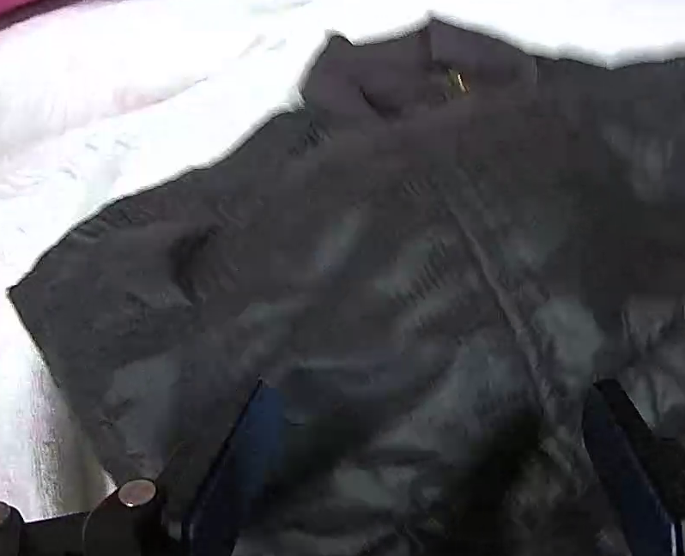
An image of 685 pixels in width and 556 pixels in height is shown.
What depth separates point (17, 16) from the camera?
396 millimetres

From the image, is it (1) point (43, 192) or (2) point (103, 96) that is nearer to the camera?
(1) point (43, 192)

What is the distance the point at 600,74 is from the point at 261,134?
9.01 inches

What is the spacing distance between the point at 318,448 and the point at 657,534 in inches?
3.63

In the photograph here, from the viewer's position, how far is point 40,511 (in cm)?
17.8

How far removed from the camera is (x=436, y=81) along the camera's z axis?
30.4 centimetres

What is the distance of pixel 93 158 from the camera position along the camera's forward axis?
1.163ft

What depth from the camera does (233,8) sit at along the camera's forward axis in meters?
0.447

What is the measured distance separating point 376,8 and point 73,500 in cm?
48.2

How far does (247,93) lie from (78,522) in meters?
0.364

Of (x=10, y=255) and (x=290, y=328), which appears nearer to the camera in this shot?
(x=290, y=328)

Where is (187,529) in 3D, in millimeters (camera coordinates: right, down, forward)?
(-25, 38, 72)

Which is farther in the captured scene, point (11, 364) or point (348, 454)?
point (11, 364)

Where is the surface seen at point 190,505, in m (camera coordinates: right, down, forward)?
(-0.025, 0.036, 0.075)

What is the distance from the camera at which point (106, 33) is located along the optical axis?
406mm

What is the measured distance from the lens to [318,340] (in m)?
0.157

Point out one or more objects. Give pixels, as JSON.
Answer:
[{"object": "dark jacket", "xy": [514, 244]}]

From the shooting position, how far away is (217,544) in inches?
3.12
